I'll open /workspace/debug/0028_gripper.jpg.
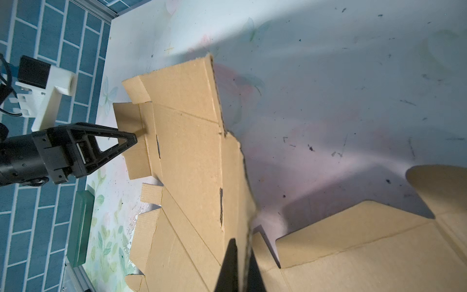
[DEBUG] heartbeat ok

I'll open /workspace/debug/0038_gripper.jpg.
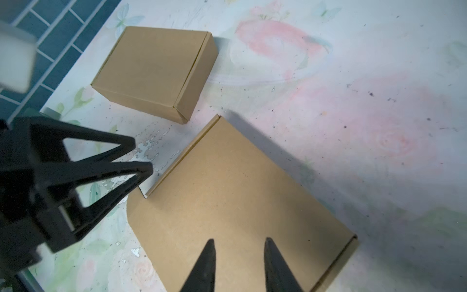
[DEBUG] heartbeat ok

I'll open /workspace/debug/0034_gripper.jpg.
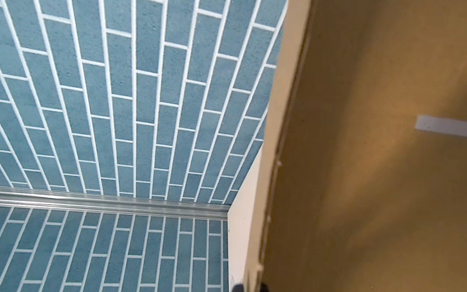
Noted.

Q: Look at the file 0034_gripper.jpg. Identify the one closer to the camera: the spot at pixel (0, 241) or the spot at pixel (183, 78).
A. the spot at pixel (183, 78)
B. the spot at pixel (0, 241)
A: A
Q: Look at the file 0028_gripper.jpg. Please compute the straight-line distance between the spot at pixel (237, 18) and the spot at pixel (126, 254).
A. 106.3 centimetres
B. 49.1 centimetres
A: B
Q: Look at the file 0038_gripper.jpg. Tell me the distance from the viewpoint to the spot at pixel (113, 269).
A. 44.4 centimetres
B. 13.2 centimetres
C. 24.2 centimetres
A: C
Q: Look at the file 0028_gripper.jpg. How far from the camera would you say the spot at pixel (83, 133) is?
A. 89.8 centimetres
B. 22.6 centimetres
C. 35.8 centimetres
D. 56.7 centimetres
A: B
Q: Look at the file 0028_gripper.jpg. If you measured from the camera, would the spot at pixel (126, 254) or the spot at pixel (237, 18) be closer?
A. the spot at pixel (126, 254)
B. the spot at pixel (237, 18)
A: B
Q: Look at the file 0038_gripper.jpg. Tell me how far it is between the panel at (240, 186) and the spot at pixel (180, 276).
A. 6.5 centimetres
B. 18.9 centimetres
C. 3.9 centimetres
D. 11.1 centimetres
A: D
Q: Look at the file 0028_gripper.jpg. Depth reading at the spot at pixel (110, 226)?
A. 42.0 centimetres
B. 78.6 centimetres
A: A
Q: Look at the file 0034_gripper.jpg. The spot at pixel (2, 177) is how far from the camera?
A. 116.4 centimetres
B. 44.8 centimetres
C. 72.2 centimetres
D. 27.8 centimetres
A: C
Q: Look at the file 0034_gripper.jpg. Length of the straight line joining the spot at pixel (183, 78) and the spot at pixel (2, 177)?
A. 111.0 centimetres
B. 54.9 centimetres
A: B
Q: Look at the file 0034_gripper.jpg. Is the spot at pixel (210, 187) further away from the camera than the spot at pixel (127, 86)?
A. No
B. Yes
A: B
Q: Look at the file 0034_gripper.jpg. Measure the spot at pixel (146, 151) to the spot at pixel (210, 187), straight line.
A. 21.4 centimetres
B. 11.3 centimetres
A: A
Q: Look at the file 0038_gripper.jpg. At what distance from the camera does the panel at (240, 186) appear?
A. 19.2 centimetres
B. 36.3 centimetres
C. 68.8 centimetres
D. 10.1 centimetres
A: A
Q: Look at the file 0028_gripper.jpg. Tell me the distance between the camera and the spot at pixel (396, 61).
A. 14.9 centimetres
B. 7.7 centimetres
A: A
